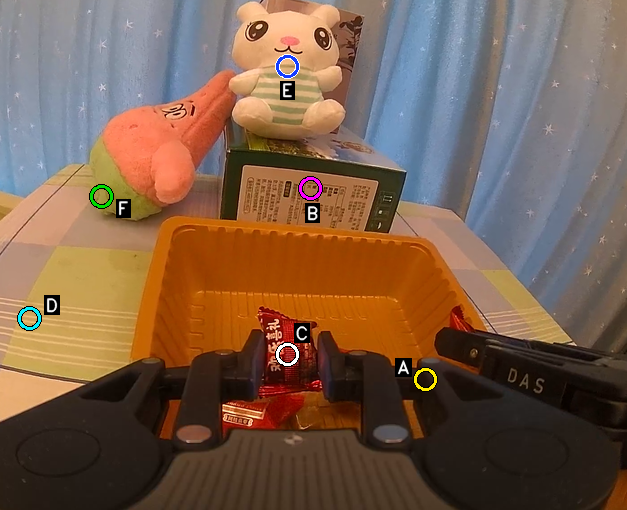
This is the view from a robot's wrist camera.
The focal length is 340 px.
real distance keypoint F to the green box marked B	26.4 cm.
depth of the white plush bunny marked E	31.8 cm.
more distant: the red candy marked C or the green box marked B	The green box.
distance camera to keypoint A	8.9 cm.
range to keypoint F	36.1 cm.
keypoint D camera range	22.5 cm.
